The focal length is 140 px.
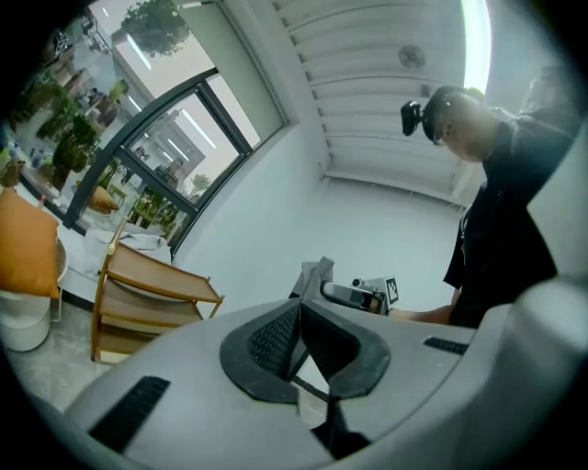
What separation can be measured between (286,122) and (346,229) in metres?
1.581

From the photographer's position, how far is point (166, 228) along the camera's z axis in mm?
1139

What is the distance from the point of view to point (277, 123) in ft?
4.660

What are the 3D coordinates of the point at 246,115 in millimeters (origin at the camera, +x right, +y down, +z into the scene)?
(-504, -1199, 1116)

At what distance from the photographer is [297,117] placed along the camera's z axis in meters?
1.390

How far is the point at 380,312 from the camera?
22.4cm

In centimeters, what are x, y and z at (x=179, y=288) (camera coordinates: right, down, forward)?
(-61.6, 29.6, 57.7)

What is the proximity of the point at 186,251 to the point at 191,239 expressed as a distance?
0.381 ft

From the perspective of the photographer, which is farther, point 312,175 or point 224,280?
point 312,175

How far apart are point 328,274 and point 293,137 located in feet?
5.534

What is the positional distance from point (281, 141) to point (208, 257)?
1349mm

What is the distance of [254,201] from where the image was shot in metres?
1.311

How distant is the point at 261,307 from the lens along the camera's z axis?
8.7 cm

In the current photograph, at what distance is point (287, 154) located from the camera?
1460 millimetres

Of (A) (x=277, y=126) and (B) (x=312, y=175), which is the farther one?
(B) (x=312, y=175)

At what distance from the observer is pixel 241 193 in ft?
3.792

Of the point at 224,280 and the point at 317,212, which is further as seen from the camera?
the point at 317,212

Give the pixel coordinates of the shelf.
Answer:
[148, 287]
